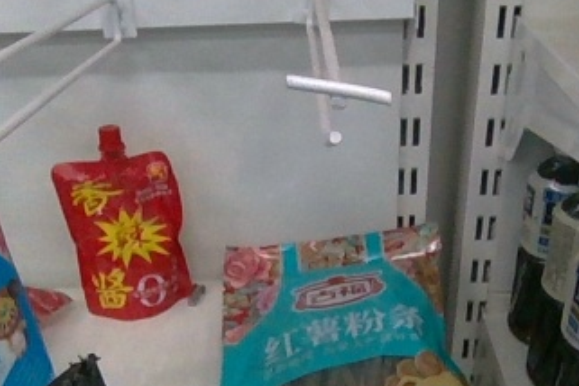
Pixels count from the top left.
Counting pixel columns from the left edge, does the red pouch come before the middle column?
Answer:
yes
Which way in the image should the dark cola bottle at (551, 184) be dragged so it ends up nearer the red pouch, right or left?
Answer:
left
